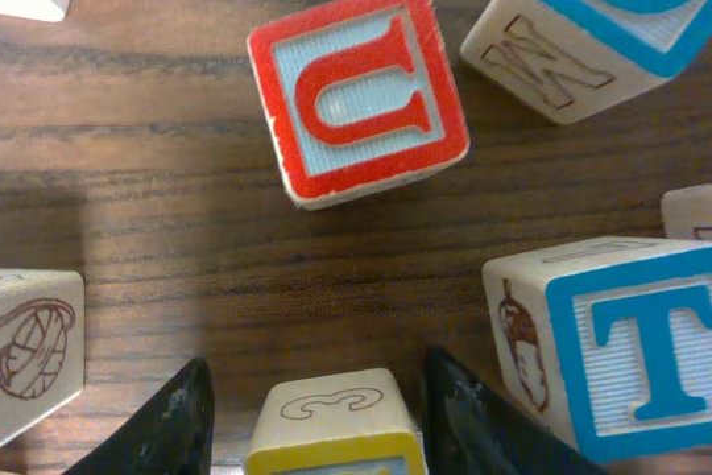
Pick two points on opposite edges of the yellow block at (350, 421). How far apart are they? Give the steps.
Actual size ≈ 2.9 cm
Edges: (257, 421), (414, 421)
Size in pixels = 414 − 257 = 157 px
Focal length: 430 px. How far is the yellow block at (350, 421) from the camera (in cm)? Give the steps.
Depth = focal length × actual size ÷ size in pixels = 430 × 2.9 ÷ 157 = 7.9 cm
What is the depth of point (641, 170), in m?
0.09
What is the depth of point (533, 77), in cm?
8.4
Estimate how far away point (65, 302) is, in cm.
9.7
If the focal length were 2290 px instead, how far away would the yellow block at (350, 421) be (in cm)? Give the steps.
Depth = focal length × actual size ÷ size in pixels = 2290 × 2.9 ÷ 157 = 42.3 cm
